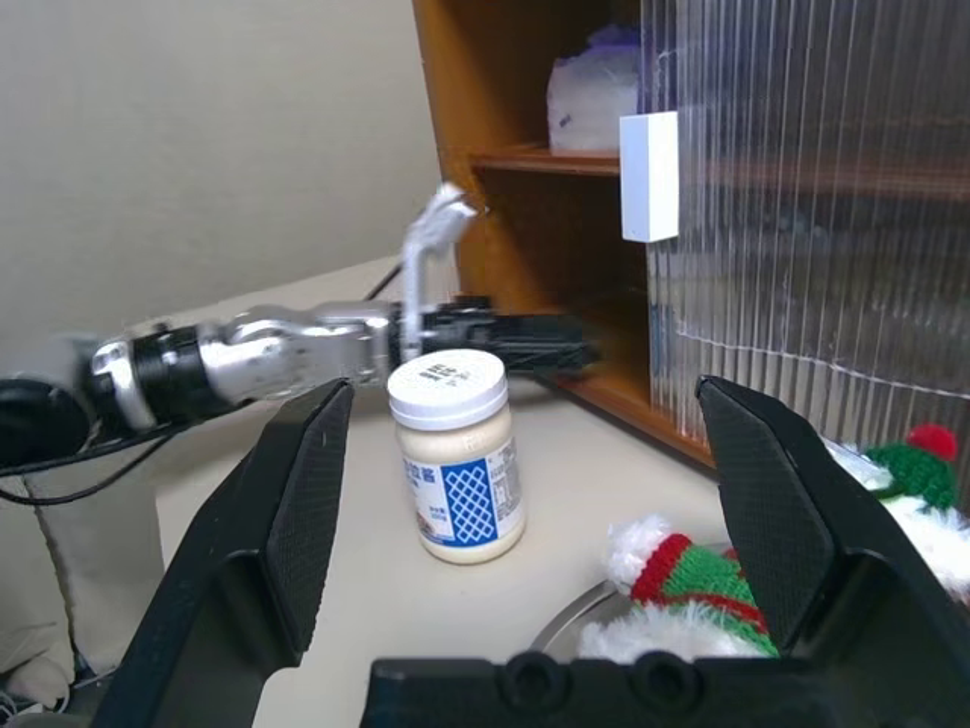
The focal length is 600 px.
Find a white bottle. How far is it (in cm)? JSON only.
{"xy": [449, 395], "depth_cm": 27.1}
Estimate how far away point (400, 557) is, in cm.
31.5
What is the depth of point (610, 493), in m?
0.33
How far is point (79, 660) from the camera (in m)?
1.03
